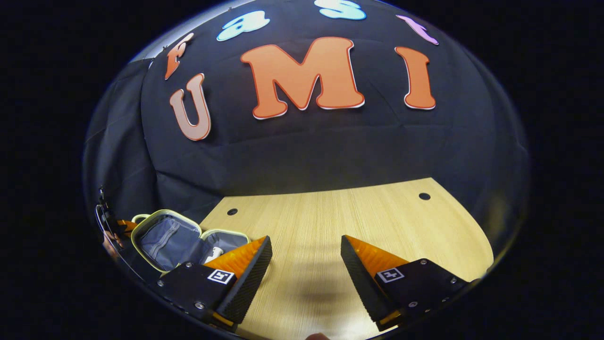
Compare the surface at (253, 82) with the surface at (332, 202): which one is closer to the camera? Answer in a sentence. The closer one is the surface at (253, 82).
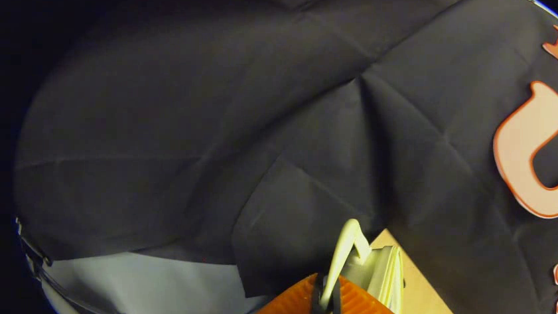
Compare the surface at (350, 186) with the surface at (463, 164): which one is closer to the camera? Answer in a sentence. The closer one is the surface at (463, 164).
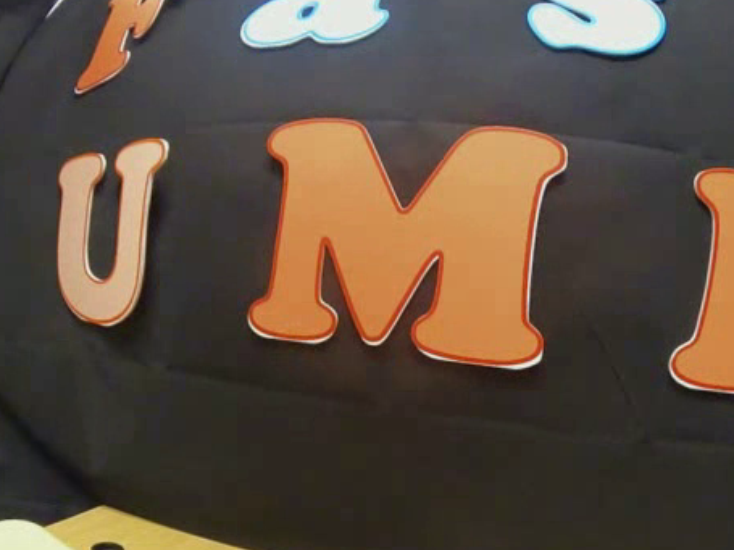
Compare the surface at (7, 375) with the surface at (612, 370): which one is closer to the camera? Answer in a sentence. The closer one is the surface at (612, 370).
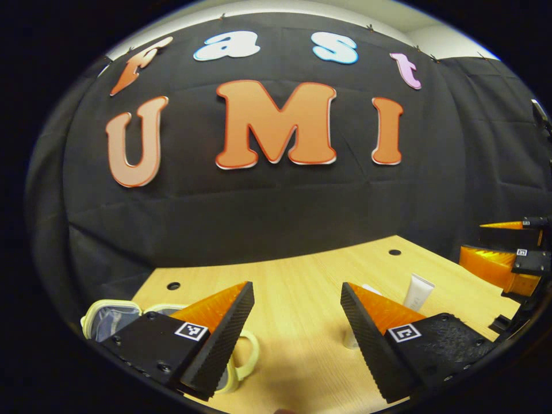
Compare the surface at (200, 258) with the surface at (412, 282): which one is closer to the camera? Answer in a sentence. The closer one is the surface at (412, 282).
